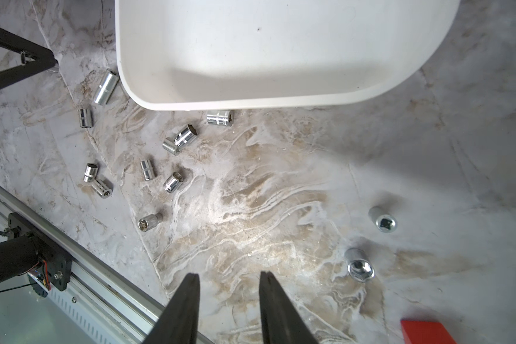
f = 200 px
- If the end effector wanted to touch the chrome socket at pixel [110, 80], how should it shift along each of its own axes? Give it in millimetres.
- Left: 166 millimeters, up: 70 millimeters and forward: 227 millimeters.
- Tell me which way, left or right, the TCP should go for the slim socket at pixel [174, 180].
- Left.
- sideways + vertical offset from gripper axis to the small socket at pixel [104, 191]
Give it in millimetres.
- Left: 188 millimeters and down: 68 millimeters.
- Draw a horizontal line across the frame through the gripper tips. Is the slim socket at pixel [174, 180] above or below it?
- Above.
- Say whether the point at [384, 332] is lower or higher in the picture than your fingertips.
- Lower.
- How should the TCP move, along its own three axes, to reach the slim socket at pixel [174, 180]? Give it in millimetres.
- Left: 69 millimeters, down: 29 millimeters and forward: 145 millimeters.
